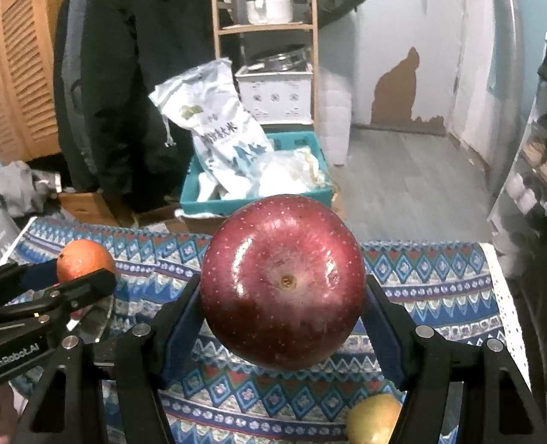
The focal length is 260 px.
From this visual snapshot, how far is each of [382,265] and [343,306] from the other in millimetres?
337

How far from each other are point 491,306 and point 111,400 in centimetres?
58.6

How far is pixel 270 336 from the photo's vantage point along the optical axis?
8.7cm

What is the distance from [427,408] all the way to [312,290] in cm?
5.6

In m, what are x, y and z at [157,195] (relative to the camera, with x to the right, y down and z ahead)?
(-0.444, -0.099, 0.932)

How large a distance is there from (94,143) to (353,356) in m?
0.745

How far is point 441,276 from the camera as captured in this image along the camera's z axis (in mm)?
363

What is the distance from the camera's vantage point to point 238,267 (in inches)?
3.60

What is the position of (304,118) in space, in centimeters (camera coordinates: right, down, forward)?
(9.3, -31.2, 74.8)

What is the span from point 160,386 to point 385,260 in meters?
0.393

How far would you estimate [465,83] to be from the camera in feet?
3.781

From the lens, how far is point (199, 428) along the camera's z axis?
0.243 meters

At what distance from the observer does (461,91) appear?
1.215m

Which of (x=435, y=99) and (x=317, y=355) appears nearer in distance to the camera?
(x=317, y=355)

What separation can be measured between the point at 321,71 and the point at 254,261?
1.070 metres

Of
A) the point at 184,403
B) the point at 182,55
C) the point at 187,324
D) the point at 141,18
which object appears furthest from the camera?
the point at 182,55

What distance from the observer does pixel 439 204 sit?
3.378ft

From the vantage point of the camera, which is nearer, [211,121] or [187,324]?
[187,324]

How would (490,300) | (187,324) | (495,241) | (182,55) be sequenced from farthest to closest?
(495,241), (182,55), (490,300), (187,324)

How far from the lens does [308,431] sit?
0.242 meters

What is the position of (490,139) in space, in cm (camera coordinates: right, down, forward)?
(128.6, -48.0, 110.3)

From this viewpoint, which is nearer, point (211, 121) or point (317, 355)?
point (317, 355)

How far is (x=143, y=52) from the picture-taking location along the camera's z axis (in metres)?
0.502
